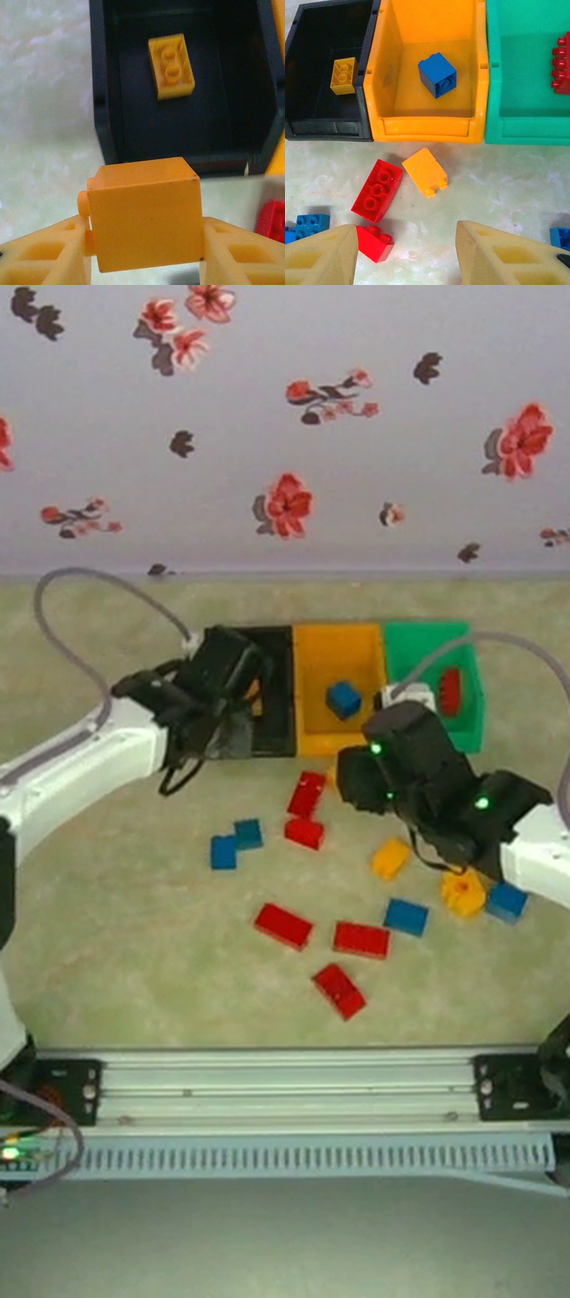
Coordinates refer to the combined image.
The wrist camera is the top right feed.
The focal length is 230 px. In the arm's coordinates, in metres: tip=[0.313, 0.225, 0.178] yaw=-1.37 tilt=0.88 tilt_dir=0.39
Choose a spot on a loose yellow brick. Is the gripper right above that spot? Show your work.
Loose yellow brick: pixel (425, 171)
Spot straight below the gripper: (442, 241)
Gap right in the picture ≈ -0.009 m
Gap up in the picture ≈ 0.066 m
Picture right, in the arm's axes = (cos(yaw), sin(yaw)) = (cos(-1.37), sin(-1.37)) = (0.199, -0.980)
Picture up, in the arm's axes = (-sin(yaw), cos(yaw)) = (0.980, 0.199)
Move = gap right × picture right + gap up × picture up = -0.009 × (0.199, -0.980) + 0.066 × (0.980, 0.199) = (0.063, 0.022) m
Target = tip + move = (0.313, 0.225) + (0.063, 0.022) = (0.376, 0.247) m
Length of the move = √(0.063² + 0.022²) = 0.067 m
Lined up (within 0.02 m)? 0.067 ≥ 0.02, so no
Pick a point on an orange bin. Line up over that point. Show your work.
Orange bin: pixel (423, 128)
Spot straight below the gripper: (442, 241)
Gap right in the picture ≈ -0.007 m
Gap up in the picture ≈ 0.111 m
Picture right, in the arm's axes = (cos(yaw), sin(yaw)) = (cos(-1.37), sin(-1.37)) = (0.199, -0.980)
Picture up, in the arm's axes = (-sin(yaw), cos(yaw)) = (0.980, 0.199)
Move = gap right × picture right + gap up × picture up = -0.007 × (0.199, -0.980) + 0.111 × (0.980, 0.199) = (0.107, 0.029) m
Target = tip + move = (0.313, 0.225) + (0.107, 0.029) = (0.420, 0.254) m
Length of the move = √(0.107² + 0.029²) = 0.111 m
Lined up before moving (within 0.02 m)? 0.111 ≥ 0.02, so no
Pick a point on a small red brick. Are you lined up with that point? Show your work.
Small red brick: pixel (373, 242)
Spot straight below the gripper: (442, 241)
Gap right in the picture ≈ -0.063 m
Gap up in the picture ≈ 0.000 m
Picture right, in the arm's axes = (cos(yaw), sin(yaw)) = (cos(-1.37), sin(-1.37)) = (0.199, -0.980)
Picture up, in the arm's axes = (-sin(yaw), cos(yaw)) = (0.980, 0.199)
Move = gap right × picture right + gap up × picture up = -0.063 × (0.199, -0.980) + 0.000 × (0.980, 0.199) = (-0.013, 0.062) m
Target = tip + move = (0.313, 0.225) + (-0.013, 0.062) = (0.300, 0.287) m
Length of the move = √((-0.013)² + 0.062²) = 0.063 m
Lined up (within 0.02 m)? 0.063 ≥ 0.02, so no
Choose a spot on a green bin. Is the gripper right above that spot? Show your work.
Green bin: pixel (531, 134)
Spot straight below the gripper: (442, 241)
Gap right in the picture ≈ 0.096 m
Gap up in the picture ≈ 0.093 m
Picture right, in the arm's axes = (cos(yaw), sin(yaw)) = (cos(-1.37), sin(-1.37)) = (0.199, -0.980)
Picture up, in the arm's axes = (-sin(yaw), cos(yaw)) = (0.980, 0.199)
Move = gap right × picture right + gap up × picture up = 0.096 × (0.199, -0.980) + 0.093 × (0.980, 0.199) = (0.110, -0.076) m
Target = tip + move = (0.313, 0.225) + (0.110, -0.076) = (0.423, 0.149) m
Length of the move = √(0.110² + (-0.076)²) = 0.134 m
Lined up (within 0.02 m)? 0.134 ≥ 0.02, so no
